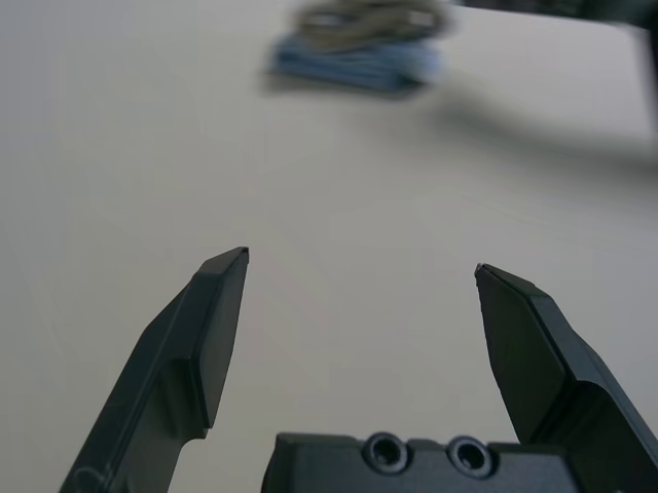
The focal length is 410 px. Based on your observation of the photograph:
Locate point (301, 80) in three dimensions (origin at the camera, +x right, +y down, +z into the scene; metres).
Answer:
(-0.030, -0.188, 0.451)

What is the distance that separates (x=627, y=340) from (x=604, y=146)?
0.207 m

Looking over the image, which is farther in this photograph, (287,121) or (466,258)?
(287,121)

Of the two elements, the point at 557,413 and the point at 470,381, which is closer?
the point at 557,413

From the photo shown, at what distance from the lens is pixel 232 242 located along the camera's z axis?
29.7cm

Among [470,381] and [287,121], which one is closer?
[470,381]

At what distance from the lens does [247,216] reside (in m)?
0.315

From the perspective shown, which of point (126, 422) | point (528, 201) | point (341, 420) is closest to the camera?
point (126, 422)

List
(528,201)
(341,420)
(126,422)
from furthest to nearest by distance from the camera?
(528,201), (341,420), (126,422)

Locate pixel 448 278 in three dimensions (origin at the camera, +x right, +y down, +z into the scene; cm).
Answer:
(8.1, 2.0, 27.5)

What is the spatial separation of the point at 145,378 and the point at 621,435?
86mm

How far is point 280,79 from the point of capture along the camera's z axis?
45.2cm

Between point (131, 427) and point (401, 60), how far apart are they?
45.1cm

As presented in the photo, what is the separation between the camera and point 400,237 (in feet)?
0.984

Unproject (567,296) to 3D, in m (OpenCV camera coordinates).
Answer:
(0.156, 0.031, 0.265)

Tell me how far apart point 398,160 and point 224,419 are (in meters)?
0.251

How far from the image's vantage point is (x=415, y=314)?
258 millimetres

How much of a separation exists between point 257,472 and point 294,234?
159mm

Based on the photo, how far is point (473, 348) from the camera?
24.1 cm

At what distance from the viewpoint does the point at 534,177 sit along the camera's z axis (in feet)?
1.123

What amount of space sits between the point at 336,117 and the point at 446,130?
4.25 inches

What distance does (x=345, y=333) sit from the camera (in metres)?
0.250

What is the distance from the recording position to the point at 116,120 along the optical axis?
39.8cm
